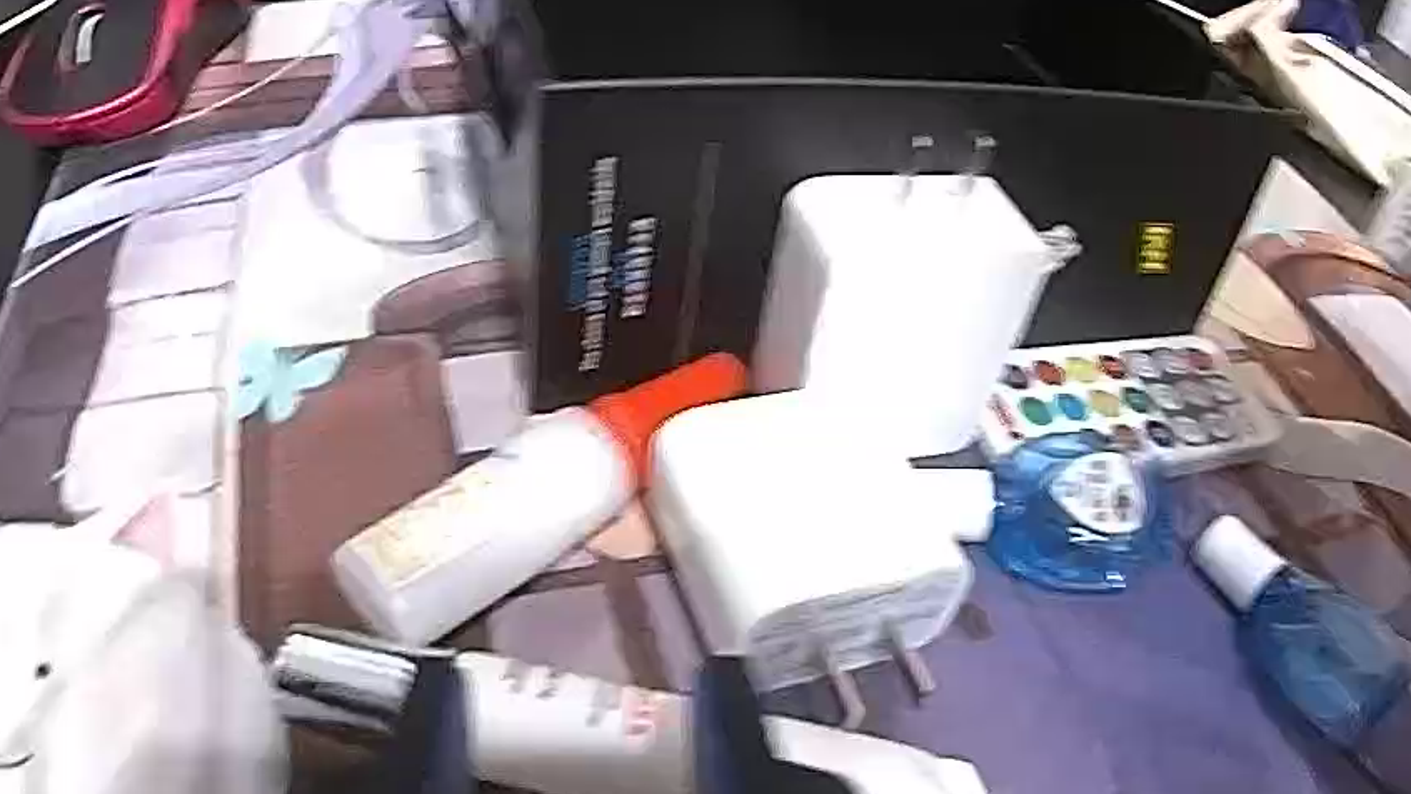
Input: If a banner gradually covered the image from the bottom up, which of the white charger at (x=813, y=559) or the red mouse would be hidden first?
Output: The white charger
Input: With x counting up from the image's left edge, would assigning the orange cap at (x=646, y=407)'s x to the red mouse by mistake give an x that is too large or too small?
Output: Too large
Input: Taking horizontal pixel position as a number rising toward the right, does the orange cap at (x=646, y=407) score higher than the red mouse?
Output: Yes
